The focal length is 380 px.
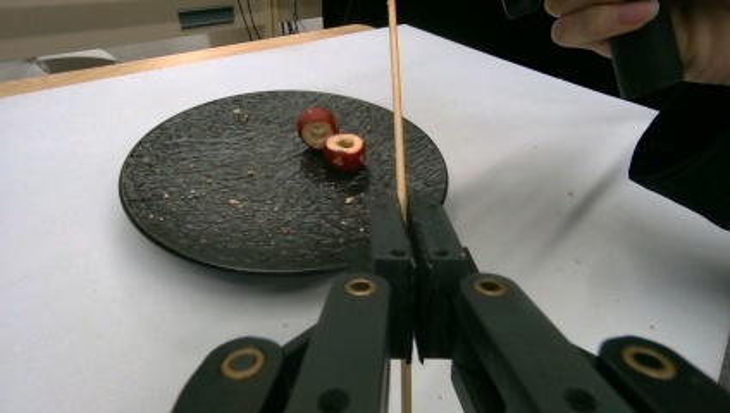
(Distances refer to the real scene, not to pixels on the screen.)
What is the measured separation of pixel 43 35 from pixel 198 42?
446 mm

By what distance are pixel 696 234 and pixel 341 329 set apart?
12.13 inches

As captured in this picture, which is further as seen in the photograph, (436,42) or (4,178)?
(436,42)

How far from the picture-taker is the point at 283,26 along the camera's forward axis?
1.50m

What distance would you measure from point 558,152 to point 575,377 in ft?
1.07

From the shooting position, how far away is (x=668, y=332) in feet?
0.64

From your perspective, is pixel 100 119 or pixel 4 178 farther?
pixel 100 119

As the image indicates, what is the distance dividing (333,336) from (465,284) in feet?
0.09

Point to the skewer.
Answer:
[396, 104]

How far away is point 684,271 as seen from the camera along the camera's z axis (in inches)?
9.10

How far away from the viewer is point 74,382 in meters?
0.15

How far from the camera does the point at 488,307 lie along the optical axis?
0.07 meters

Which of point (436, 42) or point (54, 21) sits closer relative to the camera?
point (436, 42)

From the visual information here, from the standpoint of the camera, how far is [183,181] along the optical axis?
0.23 meters

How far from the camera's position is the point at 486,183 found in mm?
290

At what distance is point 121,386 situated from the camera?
0.15 meters

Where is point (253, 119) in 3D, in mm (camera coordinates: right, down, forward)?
(-90, -70, 301)

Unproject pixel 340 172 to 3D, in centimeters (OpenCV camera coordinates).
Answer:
(-1.8, -2.4, 26.5)
